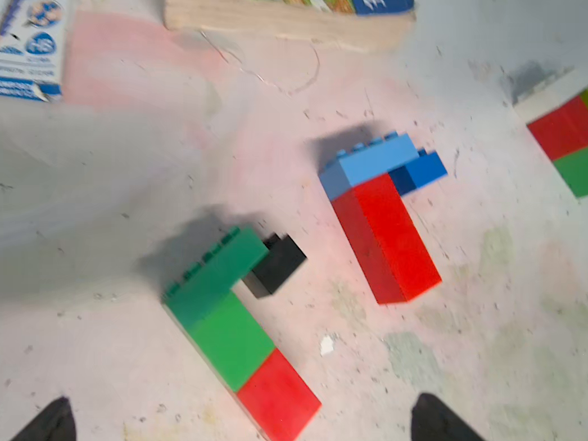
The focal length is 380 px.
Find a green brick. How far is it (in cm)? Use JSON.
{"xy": [234, 343], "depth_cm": 20.7}
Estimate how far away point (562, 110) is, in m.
0.328
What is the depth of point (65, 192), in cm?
23.7
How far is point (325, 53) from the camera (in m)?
0.320
